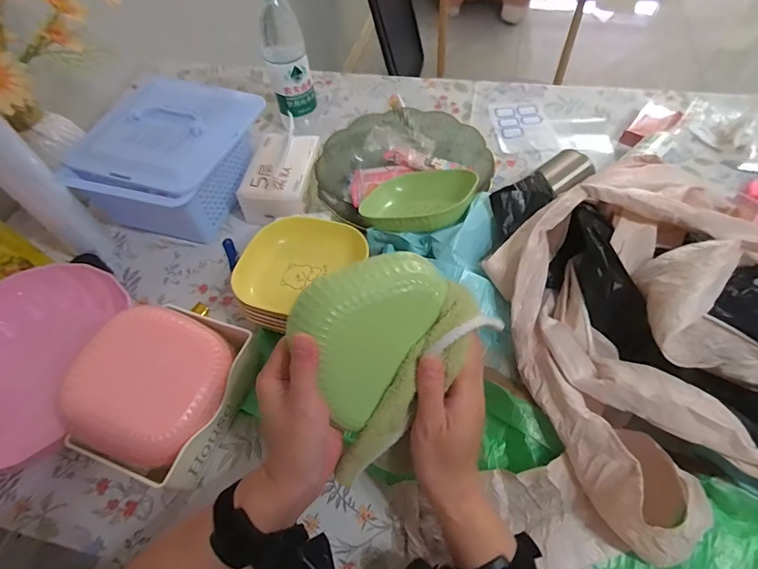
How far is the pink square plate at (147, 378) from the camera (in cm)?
39.7
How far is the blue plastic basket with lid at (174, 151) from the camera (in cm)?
60.0
